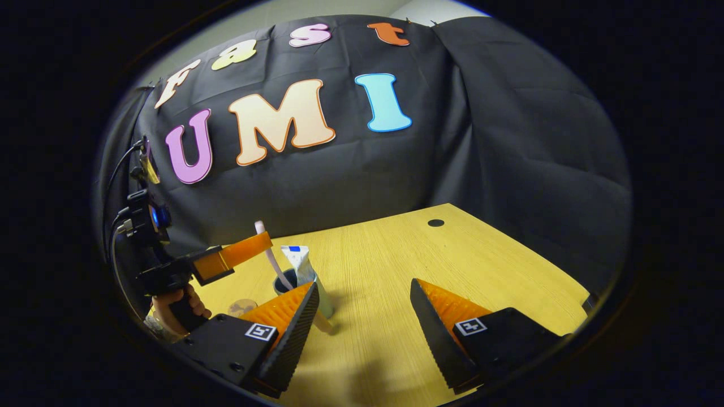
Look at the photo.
How much is the distance from the point at (442, 217) to the small round coaster at (242, 306) (meters)? Just the number.
=> 0.669
The point at (501, 197) and the worktop at (452, 254): which is further from the camera?
=> point at (501, 197)
how far away is the point at (322, 216) from the worktop at (452, 254)
Report lengths in meters. Just the number.
=> 0.462
